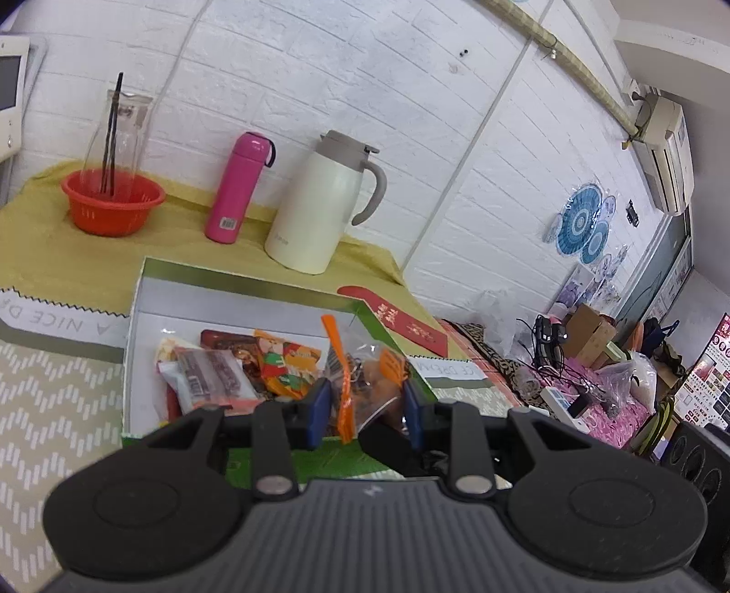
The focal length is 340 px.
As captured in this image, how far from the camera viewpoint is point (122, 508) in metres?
0.041

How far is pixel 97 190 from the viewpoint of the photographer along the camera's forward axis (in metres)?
0.359

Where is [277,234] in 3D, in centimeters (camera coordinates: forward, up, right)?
(59.1, 12.5, -18.0)

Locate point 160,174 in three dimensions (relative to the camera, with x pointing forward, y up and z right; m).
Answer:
(0.496, 0.236, -0.392)

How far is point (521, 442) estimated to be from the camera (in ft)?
0.250

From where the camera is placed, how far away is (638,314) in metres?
2.180

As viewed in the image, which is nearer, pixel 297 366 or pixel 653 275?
pixel 297 366

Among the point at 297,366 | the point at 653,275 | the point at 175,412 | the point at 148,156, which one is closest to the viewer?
the point at 175,412

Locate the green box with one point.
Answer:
(137,319)

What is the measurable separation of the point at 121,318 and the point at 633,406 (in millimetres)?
1949

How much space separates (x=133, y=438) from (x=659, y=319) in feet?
12.872

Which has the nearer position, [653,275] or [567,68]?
[567,68]

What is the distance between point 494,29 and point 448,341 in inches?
29.25

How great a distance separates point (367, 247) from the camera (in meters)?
0.773

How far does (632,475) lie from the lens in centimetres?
5.0

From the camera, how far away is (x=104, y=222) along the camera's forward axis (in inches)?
13.80

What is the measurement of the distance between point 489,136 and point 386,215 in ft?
1.125

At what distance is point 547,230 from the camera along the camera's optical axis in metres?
1.057
